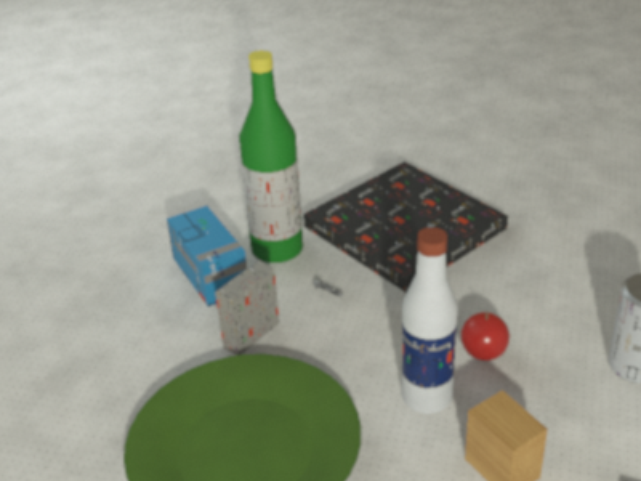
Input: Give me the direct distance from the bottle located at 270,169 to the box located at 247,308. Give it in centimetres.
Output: 19.4 cm
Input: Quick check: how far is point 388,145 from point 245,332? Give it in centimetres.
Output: 53.3 cm
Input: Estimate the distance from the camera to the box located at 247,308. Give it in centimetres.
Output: 110.7 cm
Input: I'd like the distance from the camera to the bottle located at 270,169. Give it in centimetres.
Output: 118.5 cm
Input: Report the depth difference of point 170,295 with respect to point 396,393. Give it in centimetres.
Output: 16.5 cm
